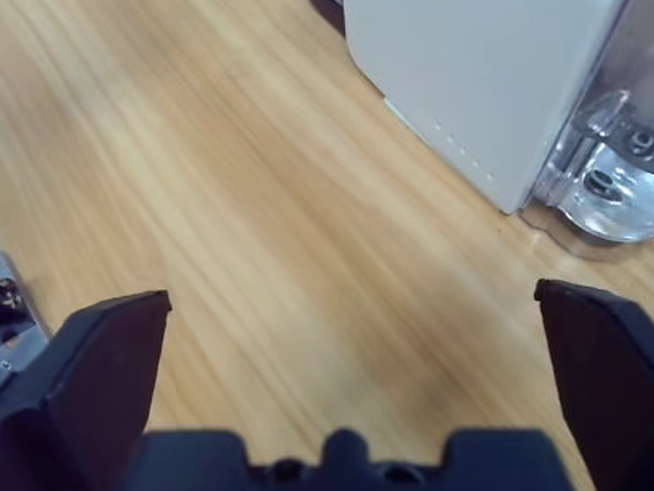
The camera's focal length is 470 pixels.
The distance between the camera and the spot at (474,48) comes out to 248 millimetres.
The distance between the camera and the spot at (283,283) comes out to 293 millimetres.
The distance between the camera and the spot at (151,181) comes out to 340 millimetres.
